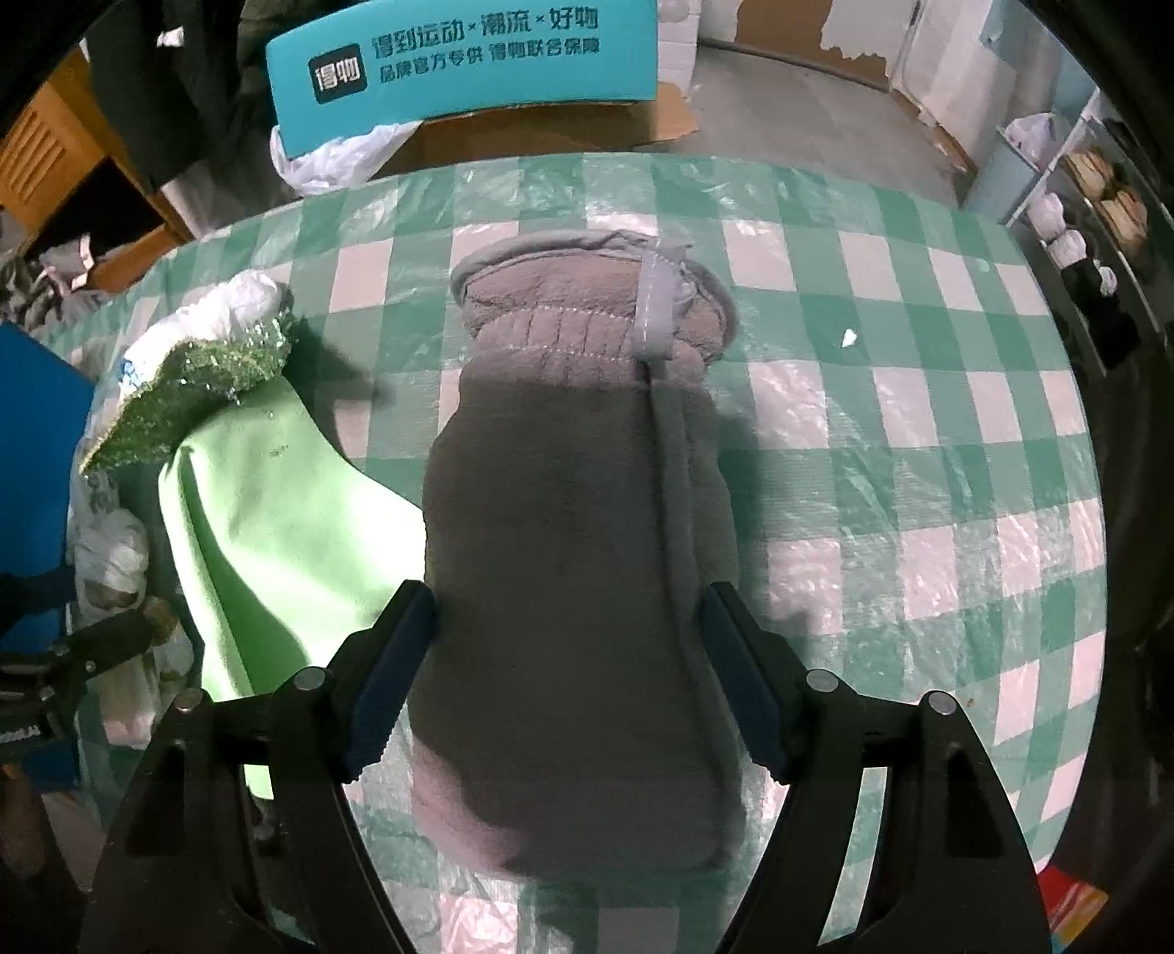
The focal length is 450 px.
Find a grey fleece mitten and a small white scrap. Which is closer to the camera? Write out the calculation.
Grey fleece mitten: at (573, 513), depth ≈ 11.6 cm
Small white scrap: at (849, 337), depth ≈ 16.1 cm
Comparison: 11.6 < 16.1
Closer to the camera: grey fleece mitten
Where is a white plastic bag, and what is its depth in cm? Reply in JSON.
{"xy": [337, 155], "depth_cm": 29.6}
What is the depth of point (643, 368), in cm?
12.5
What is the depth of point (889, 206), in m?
0.160
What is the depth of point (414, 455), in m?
0.166
